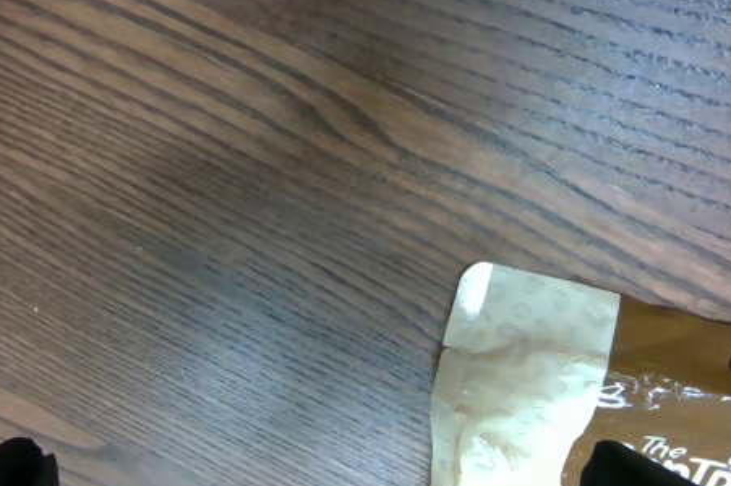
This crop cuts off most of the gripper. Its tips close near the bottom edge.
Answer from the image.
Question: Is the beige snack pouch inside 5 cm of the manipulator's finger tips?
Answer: No

